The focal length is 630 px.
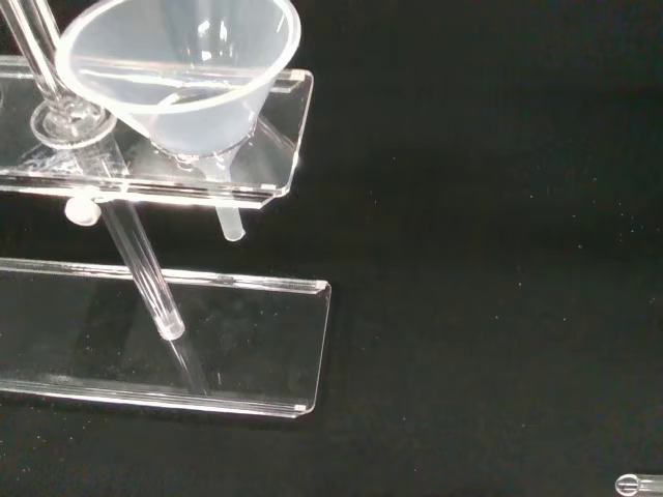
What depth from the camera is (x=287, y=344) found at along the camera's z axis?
39.9cm

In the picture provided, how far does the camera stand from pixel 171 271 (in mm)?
439

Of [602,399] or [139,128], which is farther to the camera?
[602,399]

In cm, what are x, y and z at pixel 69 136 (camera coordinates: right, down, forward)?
(-10.7, -4.6, 25.7)

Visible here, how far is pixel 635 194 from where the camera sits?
1.557ft

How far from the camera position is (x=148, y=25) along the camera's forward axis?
255mm

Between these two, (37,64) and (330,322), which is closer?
(37,64)

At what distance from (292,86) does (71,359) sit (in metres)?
0.240

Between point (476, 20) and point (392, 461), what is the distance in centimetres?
44.7

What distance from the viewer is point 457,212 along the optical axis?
1.533ft

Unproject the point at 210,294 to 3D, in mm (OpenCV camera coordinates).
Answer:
(-83, 31, 425)

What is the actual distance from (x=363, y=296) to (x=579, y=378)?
14.2 centimetres

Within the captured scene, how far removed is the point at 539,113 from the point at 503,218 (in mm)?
126

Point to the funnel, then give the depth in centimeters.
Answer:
[181, 74], 27.2 centimeters

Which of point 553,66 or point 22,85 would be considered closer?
point 22,85

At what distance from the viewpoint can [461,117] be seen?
0.534 m

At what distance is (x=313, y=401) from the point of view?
14.76 inches

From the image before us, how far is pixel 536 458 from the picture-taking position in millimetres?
353
